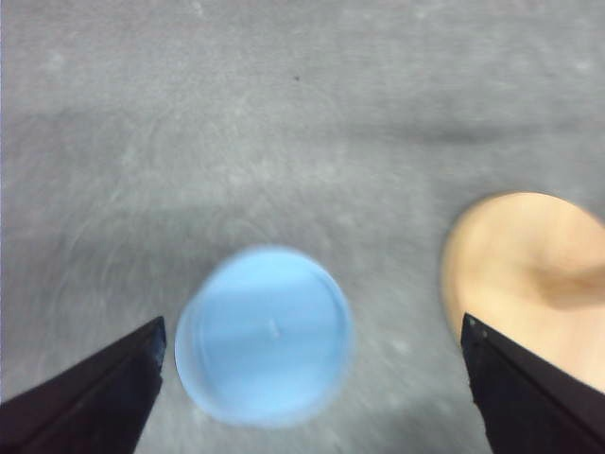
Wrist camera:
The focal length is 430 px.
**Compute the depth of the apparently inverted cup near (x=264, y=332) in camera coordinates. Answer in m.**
Approx. 0.152 m.

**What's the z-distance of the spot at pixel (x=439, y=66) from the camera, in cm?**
Approx. 35.1 cm.

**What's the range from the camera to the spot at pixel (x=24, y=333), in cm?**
Approx. 23.5 cm.

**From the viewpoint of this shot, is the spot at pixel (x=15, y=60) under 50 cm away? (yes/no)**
Yes.

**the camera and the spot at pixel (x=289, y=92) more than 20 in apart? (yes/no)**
No.

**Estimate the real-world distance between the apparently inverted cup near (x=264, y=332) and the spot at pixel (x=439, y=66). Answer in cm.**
Approx. 28.6 cm.

